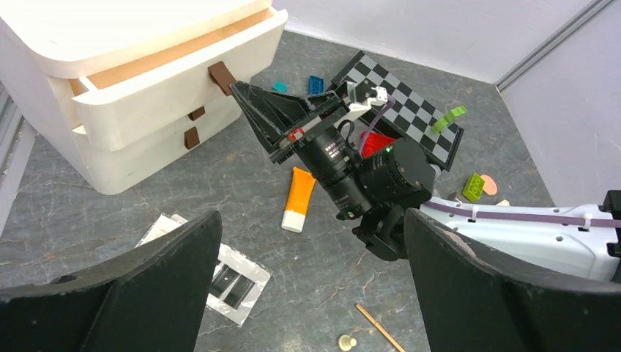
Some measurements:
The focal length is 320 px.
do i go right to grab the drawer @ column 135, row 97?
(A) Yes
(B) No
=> (B)
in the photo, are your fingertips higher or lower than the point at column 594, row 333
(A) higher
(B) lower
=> (A)
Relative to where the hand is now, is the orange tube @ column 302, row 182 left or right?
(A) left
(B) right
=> (A)
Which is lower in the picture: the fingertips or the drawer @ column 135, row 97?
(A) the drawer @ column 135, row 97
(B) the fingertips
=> (B)
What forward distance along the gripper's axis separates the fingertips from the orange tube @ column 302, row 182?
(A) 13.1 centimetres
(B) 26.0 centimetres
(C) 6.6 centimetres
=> (B)
